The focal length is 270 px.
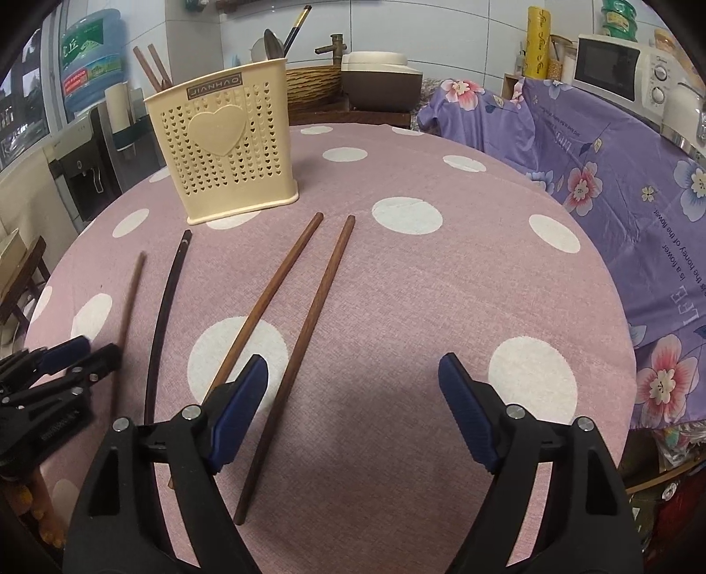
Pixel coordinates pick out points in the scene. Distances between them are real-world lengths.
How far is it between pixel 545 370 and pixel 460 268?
0.103m

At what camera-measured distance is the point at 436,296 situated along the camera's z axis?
0.185 meters

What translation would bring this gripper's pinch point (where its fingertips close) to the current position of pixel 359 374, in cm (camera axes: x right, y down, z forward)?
(0.2, 1.3, 1.7)

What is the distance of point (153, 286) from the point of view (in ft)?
0.648

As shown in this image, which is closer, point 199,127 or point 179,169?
point 199,127

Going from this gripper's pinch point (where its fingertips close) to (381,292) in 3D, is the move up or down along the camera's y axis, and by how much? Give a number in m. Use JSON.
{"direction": "up", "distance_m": 0.032}

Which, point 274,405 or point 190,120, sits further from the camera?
point 190,120

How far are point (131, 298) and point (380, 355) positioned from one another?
225 mm

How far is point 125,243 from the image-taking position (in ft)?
0.829

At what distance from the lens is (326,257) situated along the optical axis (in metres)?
0.216

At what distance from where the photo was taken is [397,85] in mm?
578

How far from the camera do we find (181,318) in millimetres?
174

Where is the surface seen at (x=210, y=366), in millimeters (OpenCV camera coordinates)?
(-89, 51, 148)

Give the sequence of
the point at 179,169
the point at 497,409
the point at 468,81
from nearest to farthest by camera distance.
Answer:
the point at 497,409, the point at 179,169, the point at 468,81

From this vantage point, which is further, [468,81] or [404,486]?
[468,81]

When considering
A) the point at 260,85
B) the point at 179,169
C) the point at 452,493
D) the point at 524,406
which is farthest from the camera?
the point at 179,169

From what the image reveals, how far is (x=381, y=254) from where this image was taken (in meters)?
0.216

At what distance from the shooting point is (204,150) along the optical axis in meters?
0.211

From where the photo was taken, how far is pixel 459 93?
1.921 ft

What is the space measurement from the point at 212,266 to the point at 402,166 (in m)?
0.277

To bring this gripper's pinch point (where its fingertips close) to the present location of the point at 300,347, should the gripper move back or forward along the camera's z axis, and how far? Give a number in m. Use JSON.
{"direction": "forward", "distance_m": 0.029}

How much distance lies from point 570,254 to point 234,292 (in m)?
0.322

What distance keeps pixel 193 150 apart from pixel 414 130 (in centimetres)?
66.6

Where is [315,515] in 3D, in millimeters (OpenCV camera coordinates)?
(-17, 107, 92)

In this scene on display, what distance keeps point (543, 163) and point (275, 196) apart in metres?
0.862

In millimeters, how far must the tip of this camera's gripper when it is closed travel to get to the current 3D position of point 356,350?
28

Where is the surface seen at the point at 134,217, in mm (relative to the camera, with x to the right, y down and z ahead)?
(-328, -101, 299)
